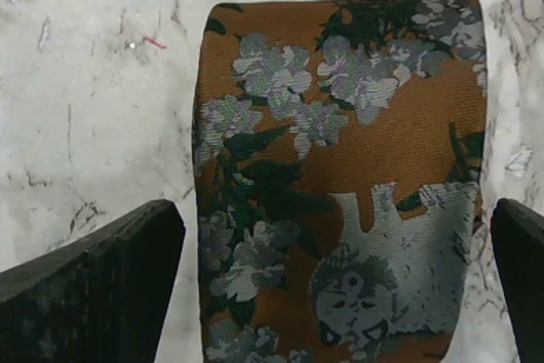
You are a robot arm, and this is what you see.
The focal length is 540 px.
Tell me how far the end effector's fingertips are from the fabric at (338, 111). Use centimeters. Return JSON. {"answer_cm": 3.4}
